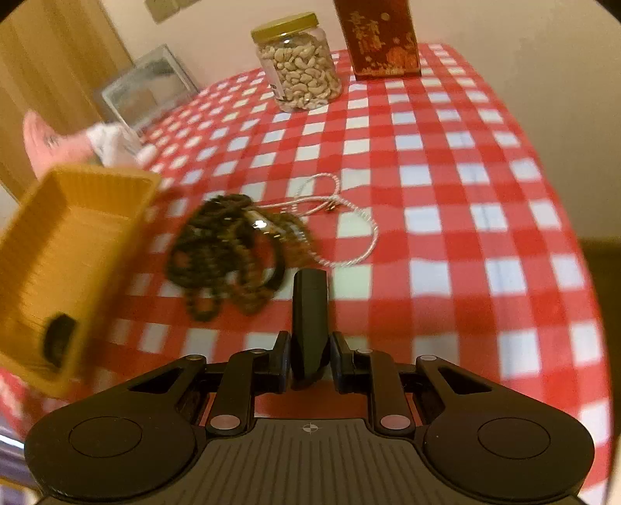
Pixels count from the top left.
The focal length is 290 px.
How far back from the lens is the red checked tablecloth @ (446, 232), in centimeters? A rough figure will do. ~20 cm
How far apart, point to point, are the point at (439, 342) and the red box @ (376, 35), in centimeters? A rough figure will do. ~41 cm
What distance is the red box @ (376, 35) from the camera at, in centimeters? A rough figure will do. ~31 cm
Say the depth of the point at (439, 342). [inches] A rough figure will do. ~6 in
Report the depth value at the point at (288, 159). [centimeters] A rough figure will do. ~30 cm
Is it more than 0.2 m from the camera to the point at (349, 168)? yes
